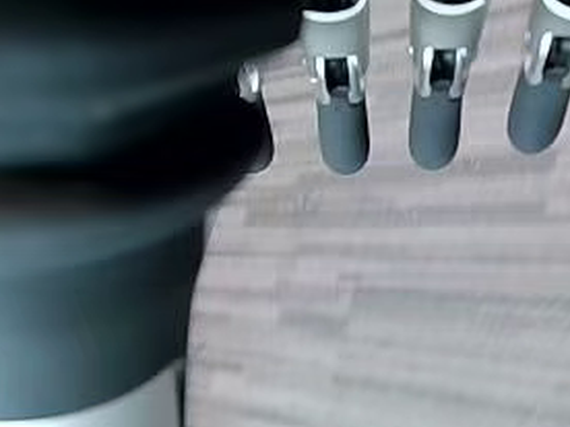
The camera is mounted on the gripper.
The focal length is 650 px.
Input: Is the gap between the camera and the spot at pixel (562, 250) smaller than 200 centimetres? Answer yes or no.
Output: Yes
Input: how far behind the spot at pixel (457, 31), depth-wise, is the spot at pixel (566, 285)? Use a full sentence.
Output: Measured from the camera, the spot at pixel (566, 285) sits behind the spot at pixel (457, 31) by 51.7 centimetres.
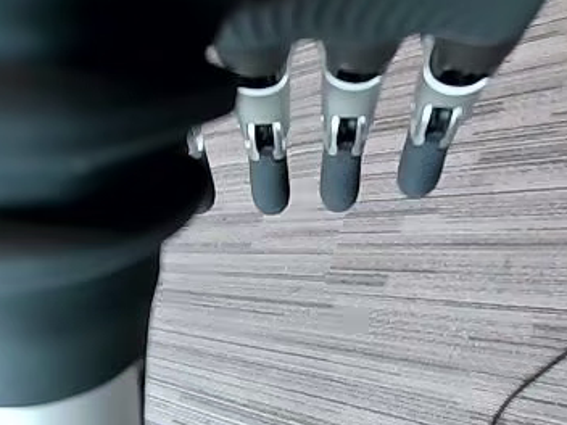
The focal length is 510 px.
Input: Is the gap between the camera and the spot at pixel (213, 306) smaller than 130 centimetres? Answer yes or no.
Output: Yes
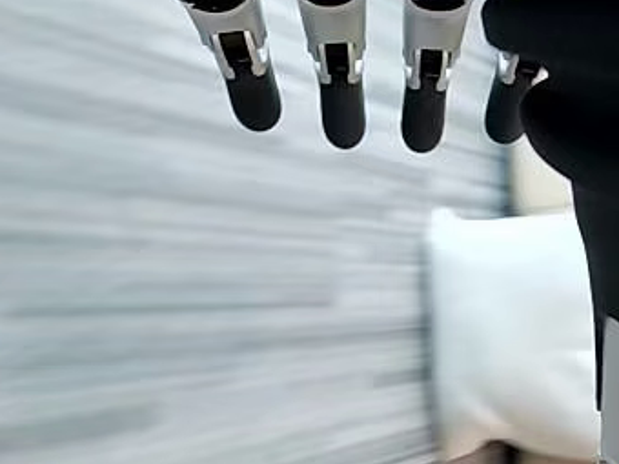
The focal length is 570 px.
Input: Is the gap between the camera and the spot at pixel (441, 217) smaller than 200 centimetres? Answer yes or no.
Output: Yes
